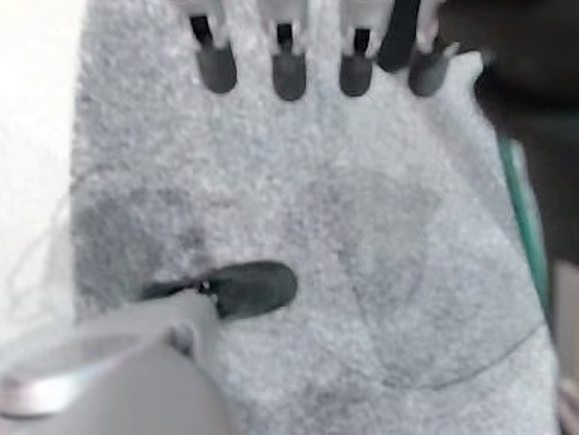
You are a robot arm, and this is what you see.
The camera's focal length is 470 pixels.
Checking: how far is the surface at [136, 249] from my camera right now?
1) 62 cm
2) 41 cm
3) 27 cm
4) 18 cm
1)
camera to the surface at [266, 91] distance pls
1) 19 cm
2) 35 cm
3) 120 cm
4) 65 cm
4)
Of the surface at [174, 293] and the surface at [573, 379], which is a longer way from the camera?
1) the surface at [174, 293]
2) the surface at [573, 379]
1)
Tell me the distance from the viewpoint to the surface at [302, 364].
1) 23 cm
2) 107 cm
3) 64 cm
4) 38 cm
3)
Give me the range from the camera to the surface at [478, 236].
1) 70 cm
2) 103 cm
1)
